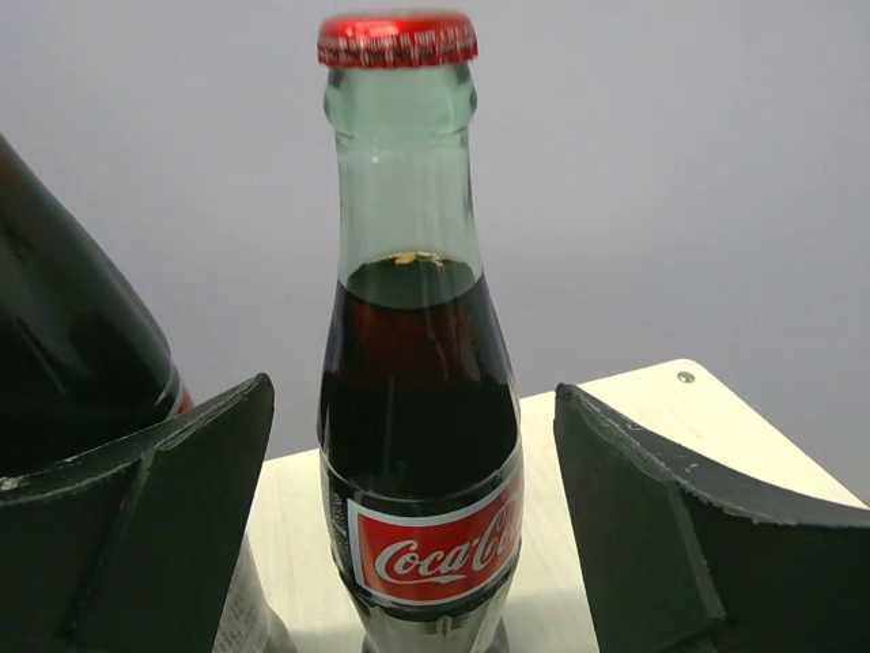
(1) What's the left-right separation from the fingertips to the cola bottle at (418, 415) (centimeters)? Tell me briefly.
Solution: Just about 0.3 centimetres right.
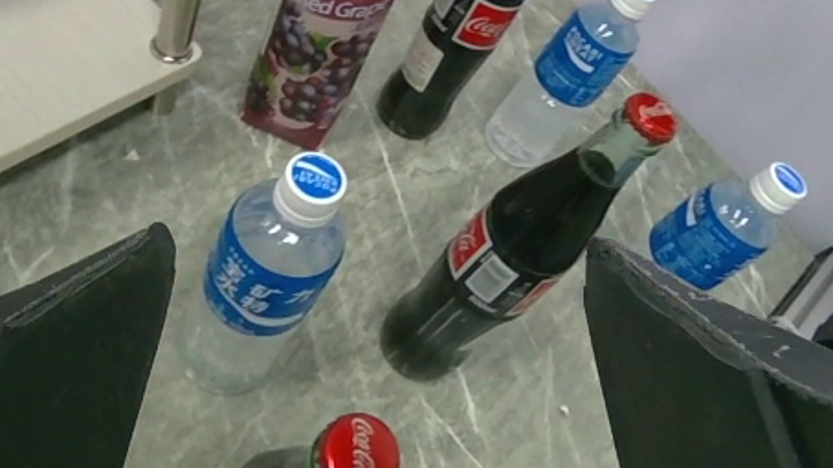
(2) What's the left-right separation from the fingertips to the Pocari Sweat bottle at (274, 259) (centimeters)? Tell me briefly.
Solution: Just about 5.8 centimetres left.
